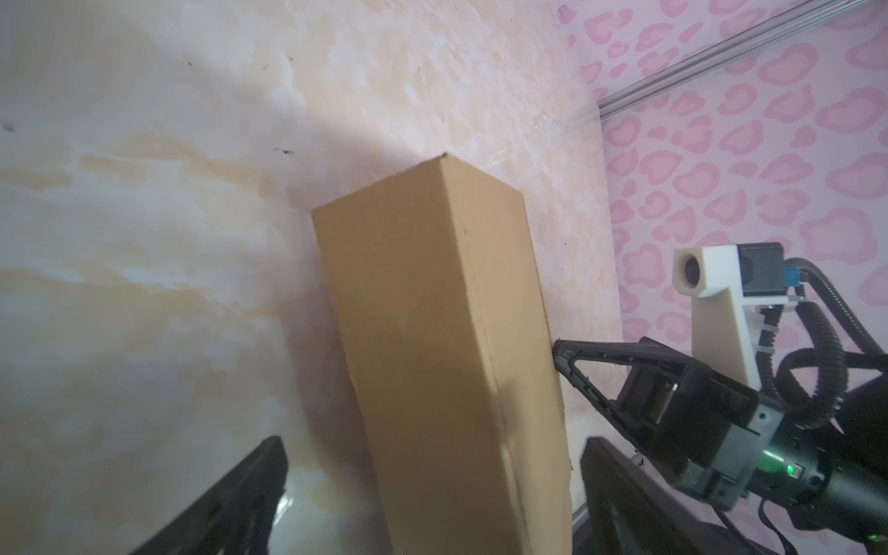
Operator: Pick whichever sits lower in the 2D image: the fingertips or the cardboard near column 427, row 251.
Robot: the fingertips
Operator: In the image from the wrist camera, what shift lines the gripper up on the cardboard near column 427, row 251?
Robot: 0.2 centimeters to the left, 5.4 centimeters up
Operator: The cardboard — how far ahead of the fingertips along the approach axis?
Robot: ~2.1 centimeters
